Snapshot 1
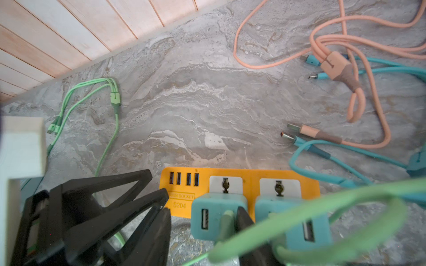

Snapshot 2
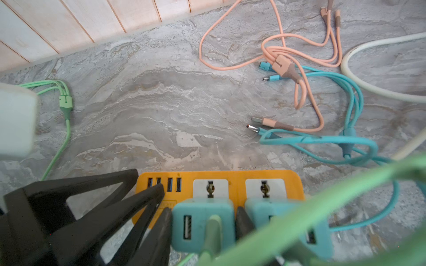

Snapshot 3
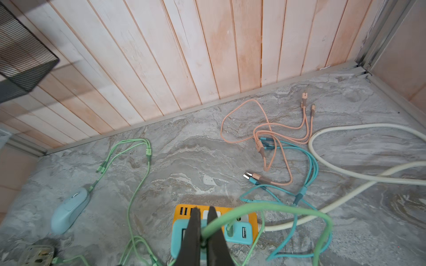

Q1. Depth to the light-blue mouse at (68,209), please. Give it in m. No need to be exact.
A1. 0.39 metres

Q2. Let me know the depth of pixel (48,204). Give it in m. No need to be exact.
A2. 0.46 metres

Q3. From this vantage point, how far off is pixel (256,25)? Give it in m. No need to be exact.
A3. 0.35 metres

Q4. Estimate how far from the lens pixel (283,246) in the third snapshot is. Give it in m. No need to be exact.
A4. 0.25 metres

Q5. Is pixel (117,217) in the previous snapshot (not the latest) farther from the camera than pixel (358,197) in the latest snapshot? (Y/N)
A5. N

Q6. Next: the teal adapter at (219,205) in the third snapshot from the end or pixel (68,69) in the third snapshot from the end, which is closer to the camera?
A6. the teal adapter at (219,205) in the third snapshot from the end

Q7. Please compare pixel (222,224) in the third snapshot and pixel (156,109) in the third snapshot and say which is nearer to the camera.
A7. pixel (222,224) in the third snapshot

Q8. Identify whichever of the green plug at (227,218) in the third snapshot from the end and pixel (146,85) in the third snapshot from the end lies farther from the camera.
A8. pixel (146,85) in the third snapshot from the end

